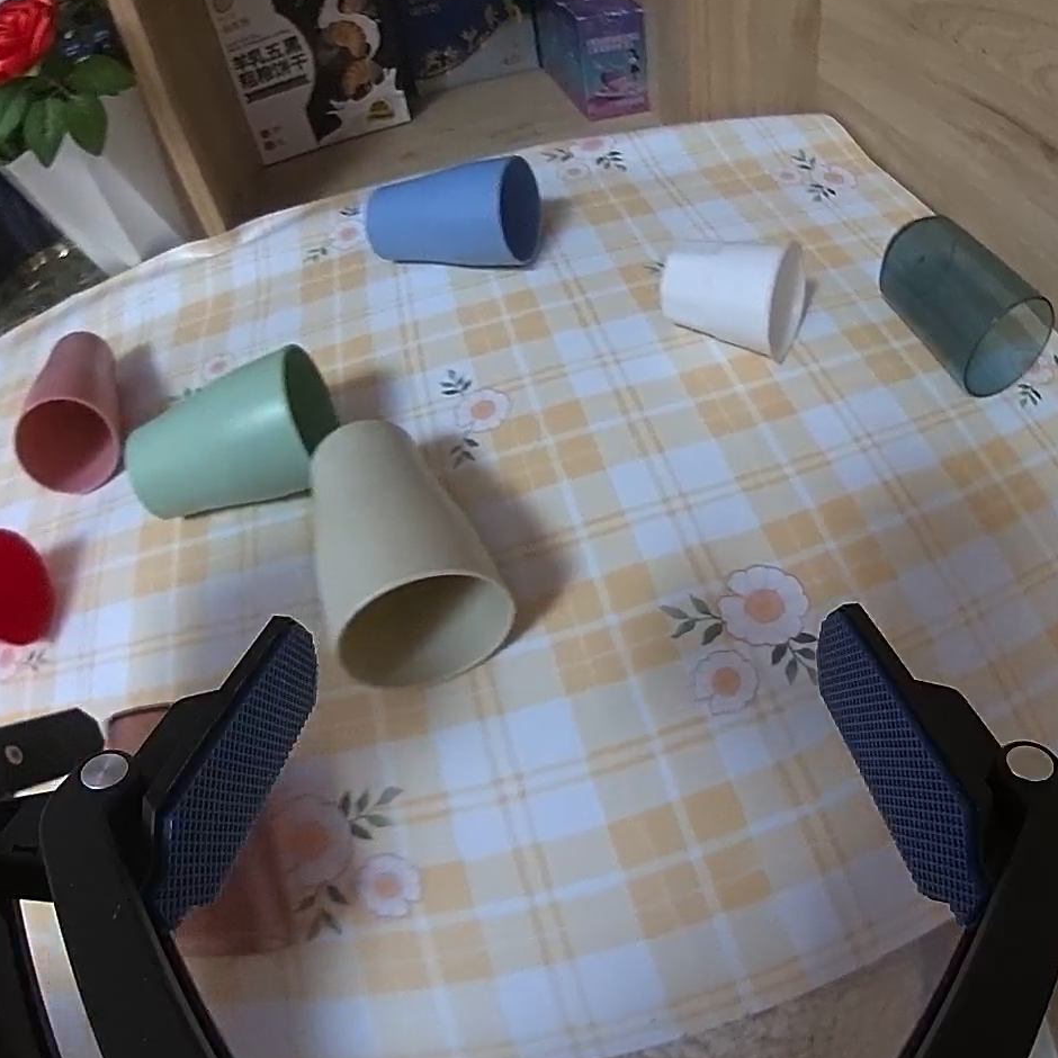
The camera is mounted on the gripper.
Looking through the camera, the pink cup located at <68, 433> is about 37.9 cm away.
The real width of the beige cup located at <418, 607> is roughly 6.3 cm.
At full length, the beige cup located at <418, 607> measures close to 11.8 cm.
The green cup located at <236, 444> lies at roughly 30.5 cm from the camera.
